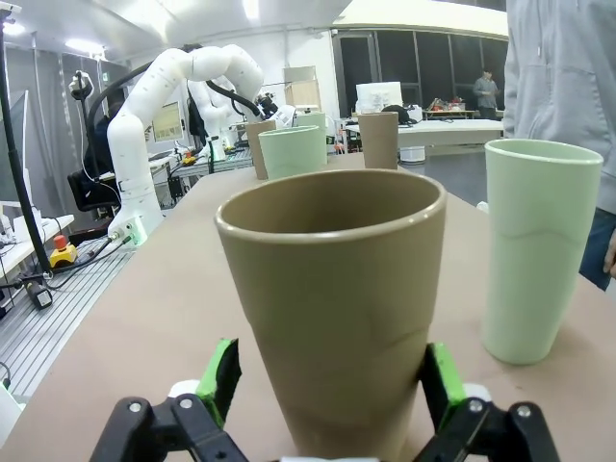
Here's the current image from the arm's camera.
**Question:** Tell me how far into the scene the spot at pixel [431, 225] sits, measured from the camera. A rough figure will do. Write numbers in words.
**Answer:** Eighty-five millimetres.

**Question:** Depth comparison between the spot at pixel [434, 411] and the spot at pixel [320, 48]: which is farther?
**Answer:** The spot at pixel [320, 48].

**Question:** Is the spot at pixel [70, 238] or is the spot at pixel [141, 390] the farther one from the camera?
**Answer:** The spot at pixel [70, 238].

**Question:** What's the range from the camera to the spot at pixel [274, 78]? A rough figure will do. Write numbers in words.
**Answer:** Five thousand five hundred ninety-five millimetres.

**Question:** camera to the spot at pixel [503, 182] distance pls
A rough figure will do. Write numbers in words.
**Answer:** One hundred ninety millimetres.

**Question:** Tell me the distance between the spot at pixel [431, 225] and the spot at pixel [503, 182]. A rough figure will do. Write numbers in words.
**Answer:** One hundred forty-two millimetres.

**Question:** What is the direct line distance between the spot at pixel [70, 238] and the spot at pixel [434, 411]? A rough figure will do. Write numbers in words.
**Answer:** Two thousand six hundred ninety-six millimetres.

